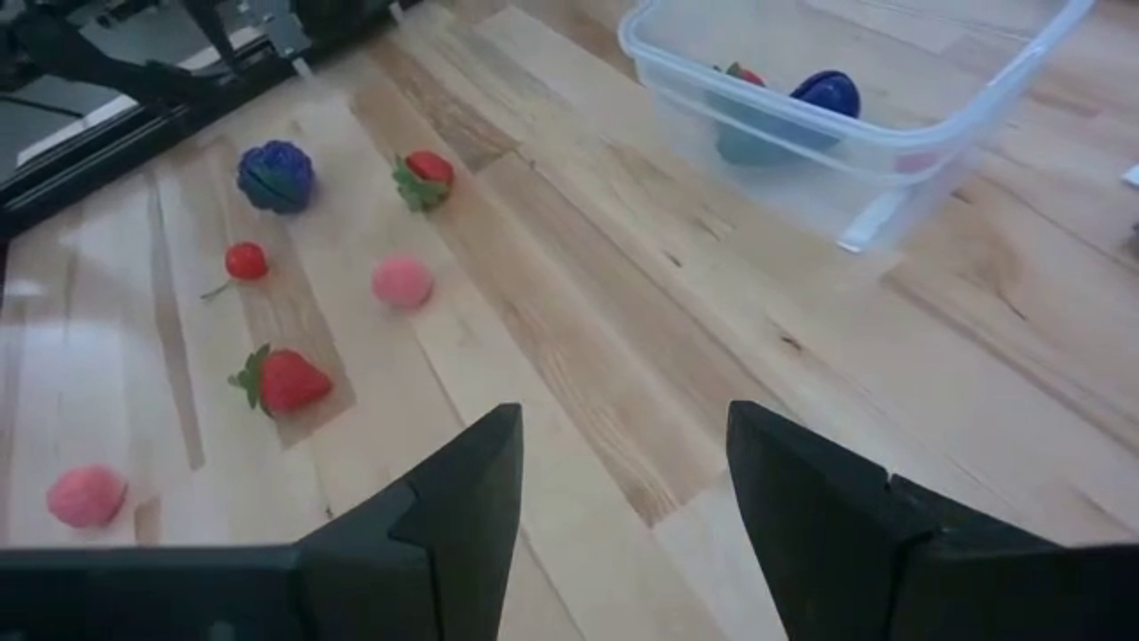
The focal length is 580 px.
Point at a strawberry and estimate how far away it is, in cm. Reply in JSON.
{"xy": [282, 381], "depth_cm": 30.4}
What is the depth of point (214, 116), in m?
0.547
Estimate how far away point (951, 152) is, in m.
0.214
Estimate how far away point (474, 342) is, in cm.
31.4
